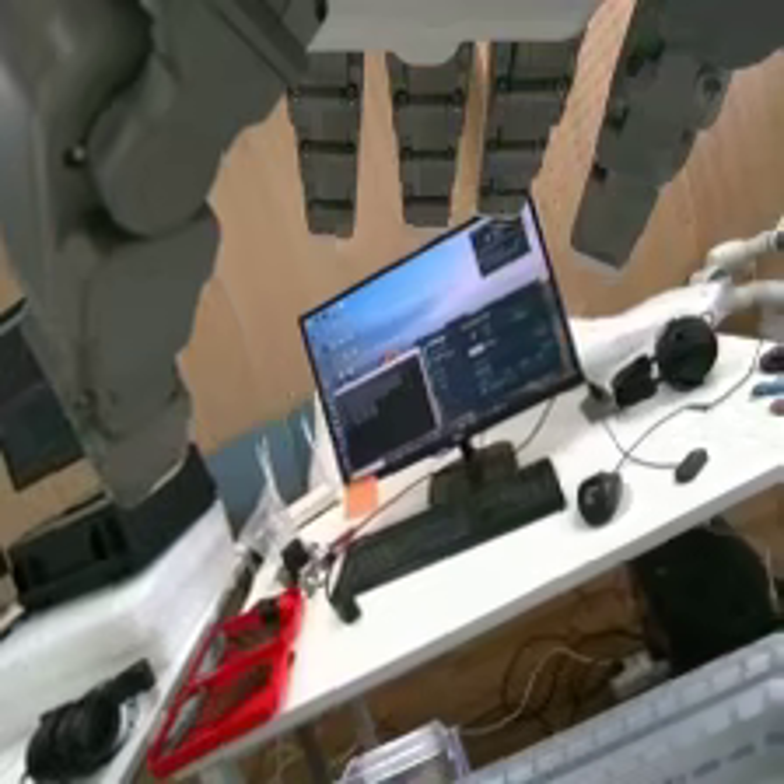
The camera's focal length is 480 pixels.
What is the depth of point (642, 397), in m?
0.991
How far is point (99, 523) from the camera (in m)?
1.019
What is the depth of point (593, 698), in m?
1.535
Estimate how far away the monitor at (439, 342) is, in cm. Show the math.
Real size ≈ 53.0 cm
Edge pixels: (320, 390), (557, 295)
Apparent size = √((557 − 320)² + (390 − 295)²) = 255 px
Distance = focal length × real size / apparent size = 480 × 53.0 / 255 = 99.8 cm
